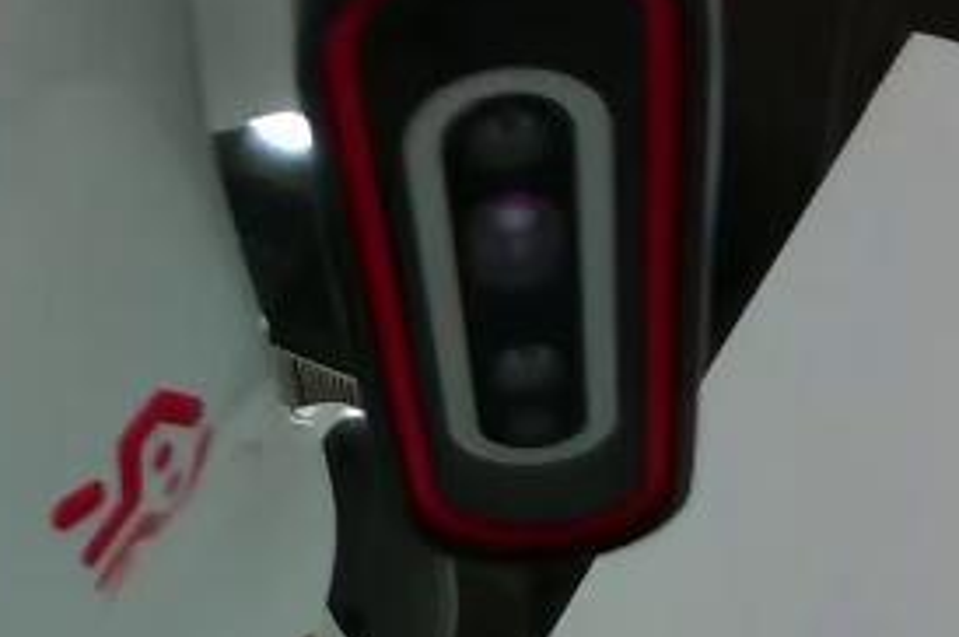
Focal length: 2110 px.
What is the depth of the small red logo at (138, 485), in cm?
29.7
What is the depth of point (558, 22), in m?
0.24
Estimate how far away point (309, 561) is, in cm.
37.9
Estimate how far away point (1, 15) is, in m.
0.23
